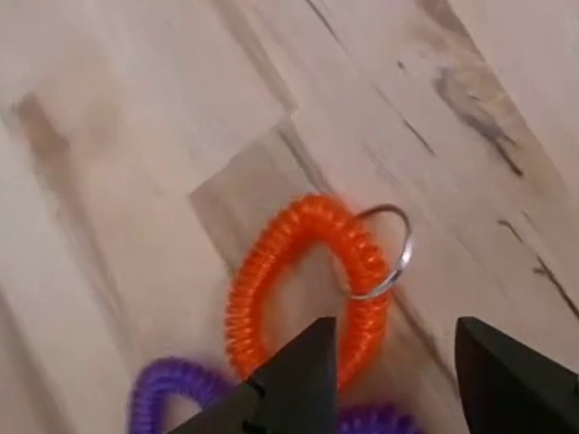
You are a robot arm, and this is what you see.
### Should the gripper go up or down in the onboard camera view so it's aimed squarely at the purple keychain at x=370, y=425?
down

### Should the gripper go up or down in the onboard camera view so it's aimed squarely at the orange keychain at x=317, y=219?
up

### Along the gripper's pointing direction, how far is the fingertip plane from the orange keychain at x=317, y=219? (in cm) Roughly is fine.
2 cm

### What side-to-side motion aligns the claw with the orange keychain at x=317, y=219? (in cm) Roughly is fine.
left by 2 cm

